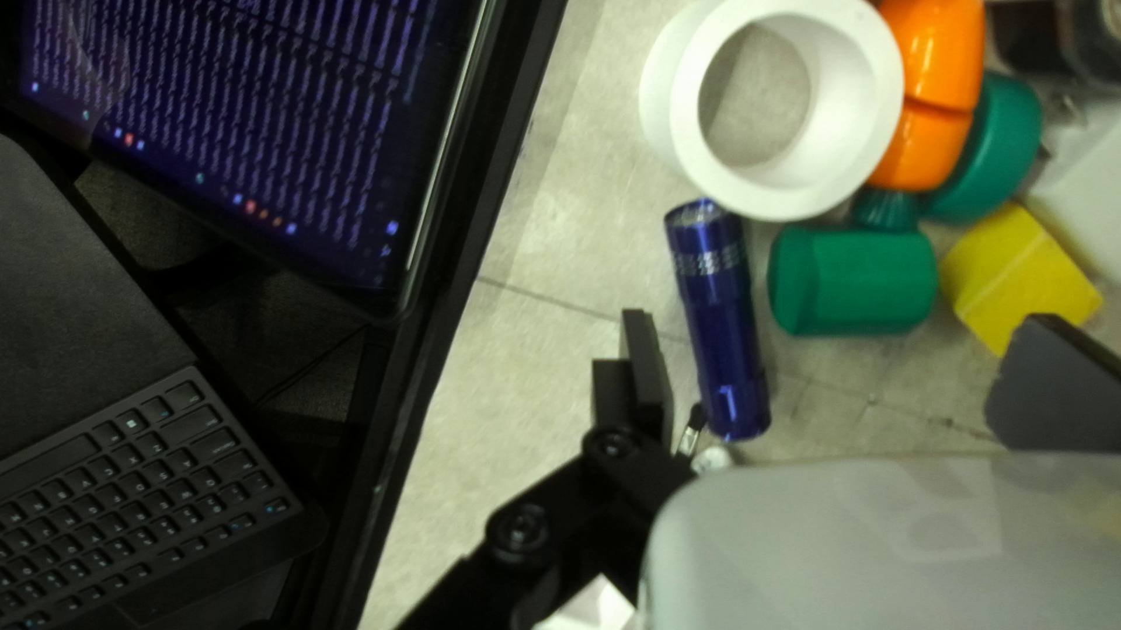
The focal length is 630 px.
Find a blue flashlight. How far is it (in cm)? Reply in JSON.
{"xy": [726, 333], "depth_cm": 21.5}
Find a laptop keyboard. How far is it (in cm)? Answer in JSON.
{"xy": [128, 489], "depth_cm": 42.6}
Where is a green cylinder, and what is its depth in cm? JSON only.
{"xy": [852, 283], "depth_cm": 19.6}
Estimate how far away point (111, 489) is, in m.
0.425
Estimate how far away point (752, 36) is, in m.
0.201
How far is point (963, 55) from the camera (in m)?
0.178
